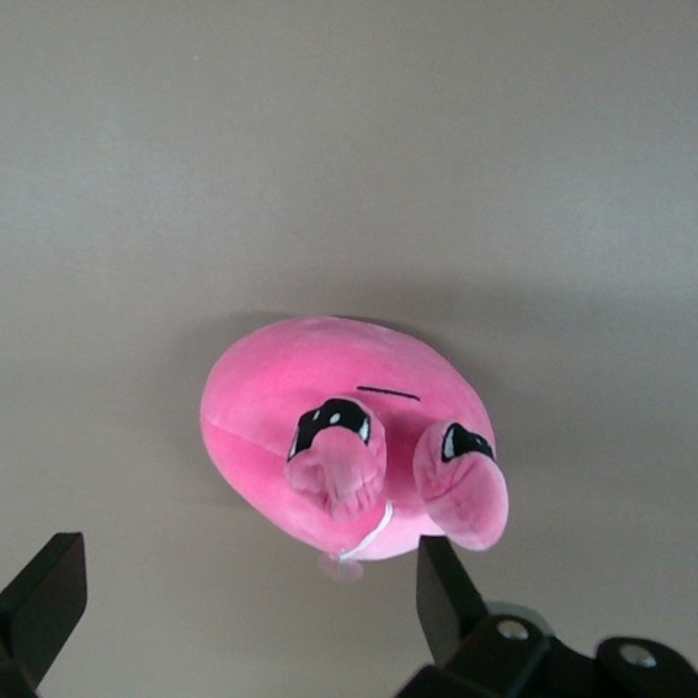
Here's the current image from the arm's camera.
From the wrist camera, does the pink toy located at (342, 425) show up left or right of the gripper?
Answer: It's right for the pink toy located at (342, 425).
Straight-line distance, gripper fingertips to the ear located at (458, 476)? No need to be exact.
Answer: 0.13 m.
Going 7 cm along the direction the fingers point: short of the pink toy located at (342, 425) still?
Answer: yes
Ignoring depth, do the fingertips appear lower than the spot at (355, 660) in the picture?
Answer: No.
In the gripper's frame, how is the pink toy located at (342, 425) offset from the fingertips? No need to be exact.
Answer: The gripper should go 0.04 m right, 0.02 m up and 0.10 m forward.
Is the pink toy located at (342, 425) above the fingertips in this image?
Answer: Yes.
